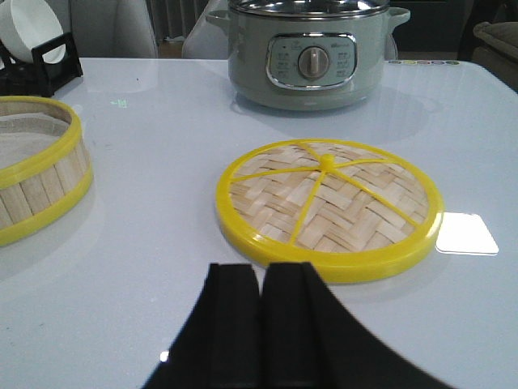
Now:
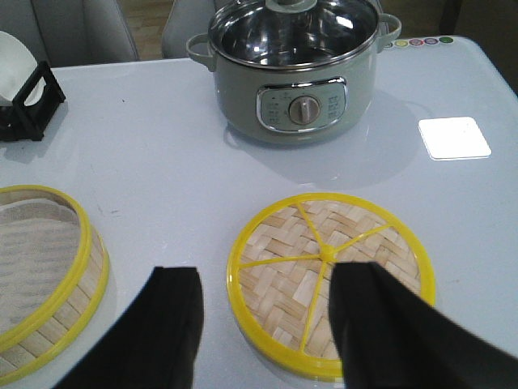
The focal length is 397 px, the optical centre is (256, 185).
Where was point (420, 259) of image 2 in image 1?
[428, 187]
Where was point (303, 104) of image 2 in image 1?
[313, 55]
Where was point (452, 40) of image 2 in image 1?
[458, 63]
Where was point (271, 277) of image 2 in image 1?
[264, 185]
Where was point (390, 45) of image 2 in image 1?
[398, 62]
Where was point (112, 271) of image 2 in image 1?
[94, 185]
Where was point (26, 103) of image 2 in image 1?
[44, 58]
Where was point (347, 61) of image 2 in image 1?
[356, 18]
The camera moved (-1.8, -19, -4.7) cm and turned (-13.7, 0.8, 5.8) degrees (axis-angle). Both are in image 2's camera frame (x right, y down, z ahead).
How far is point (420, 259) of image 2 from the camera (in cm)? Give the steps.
Same point in image 1: (428, 187)
Lens distortion: small
Corrected for the turn = (428, 187) rotated by (13.7, -0.8, -5.8) degrees = (421, 73)
Shift in y = 73 - 259 = -186 px
Pixels from centre = 73 - 185 = -112 px
Depth = (focal length * move down - pixels from centre * move ahead) / shift = (397 * (-19) - (-112) * (-4.7)) / (-186) = (-7543 - 526.4) / (-186) = -8069.4 / (-186) = 43.4 cm
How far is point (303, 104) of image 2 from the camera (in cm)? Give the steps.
Same point in image 1: (313, 55)
Lens distortion: small
Corrected for the turn = (313, 55) rotated by (13.7, -0.8, -5.8) degrees = (294, -67)
Shift in y = -67 - 104 = -171 px
Pixels from centre = -67 - 185 = -252 px
Depth = (focal length * move down - pixels from centre * move ahead) / shift = (397 * (-19) - (-252) * (-4.7)) / (-171) = (-7543 - 1184.4) / (-171) = -8727.4 / (-171) = 51.0 cm
